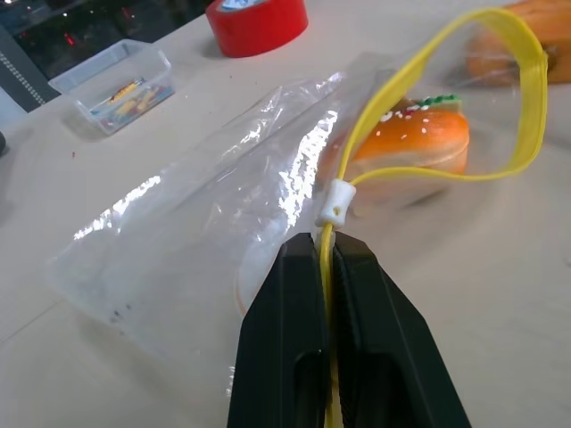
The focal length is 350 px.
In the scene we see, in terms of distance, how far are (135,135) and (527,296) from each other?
33.2 centimetres

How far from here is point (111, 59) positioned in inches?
16.67

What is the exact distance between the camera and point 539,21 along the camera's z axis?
0.623 feet

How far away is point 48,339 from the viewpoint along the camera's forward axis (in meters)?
0.18

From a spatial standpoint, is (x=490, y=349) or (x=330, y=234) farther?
(x=490, y=349)

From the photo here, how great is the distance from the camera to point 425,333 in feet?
0.21

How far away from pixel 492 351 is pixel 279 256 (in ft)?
0.29

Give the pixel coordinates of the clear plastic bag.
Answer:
(223, 232)

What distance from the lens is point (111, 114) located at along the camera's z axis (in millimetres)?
352

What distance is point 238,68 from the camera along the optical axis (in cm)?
37.6

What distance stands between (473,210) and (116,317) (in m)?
0.18

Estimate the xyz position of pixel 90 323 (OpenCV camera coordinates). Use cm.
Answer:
(-9.9, 5.4, 17.7)

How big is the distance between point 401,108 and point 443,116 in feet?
0.07

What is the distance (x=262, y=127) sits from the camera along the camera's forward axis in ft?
0.81

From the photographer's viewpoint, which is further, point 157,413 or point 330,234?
point 157,413

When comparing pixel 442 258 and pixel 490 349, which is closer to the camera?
pixel 490 349

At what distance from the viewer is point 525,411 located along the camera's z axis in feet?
0.34

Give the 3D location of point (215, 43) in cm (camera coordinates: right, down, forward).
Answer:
(-9.2, -22.5, 45.1)
